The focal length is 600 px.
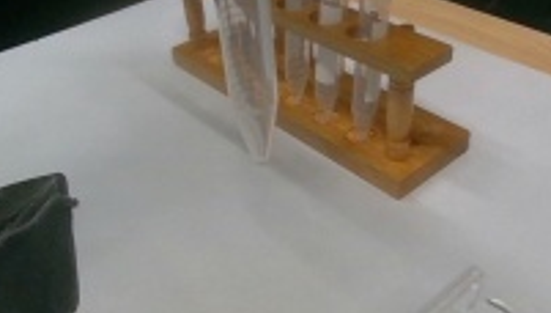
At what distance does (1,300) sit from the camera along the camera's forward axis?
0.07 metres

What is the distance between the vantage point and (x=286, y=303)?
289 millimetres

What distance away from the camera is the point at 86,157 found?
39.6cm

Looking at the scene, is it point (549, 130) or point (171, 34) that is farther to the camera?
point (171, 34)

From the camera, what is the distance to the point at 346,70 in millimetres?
424

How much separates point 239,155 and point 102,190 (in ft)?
0.29

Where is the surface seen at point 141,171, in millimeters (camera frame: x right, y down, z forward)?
(-84, 10, 381)

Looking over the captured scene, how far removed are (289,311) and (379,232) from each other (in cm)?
7.0

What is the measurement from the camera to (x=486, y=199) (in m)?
0.34

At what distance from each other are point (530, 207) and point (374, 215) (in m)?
0.09

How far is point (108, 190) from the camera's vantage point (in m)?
0.37

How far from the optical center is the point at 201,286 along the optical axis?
0.30m

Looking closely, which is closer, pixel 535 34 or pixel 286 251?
pixel 286 251

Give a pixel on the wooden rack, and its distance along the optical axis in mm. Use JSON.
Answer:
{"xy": [404, 53], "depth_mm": 304}

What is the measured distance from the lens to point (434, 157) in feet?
1.14

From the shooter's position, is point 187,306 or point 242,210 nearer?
point 187,306

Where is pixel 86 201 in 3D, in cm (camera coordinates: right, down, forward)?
(-11.3, 2.7, 36.1)
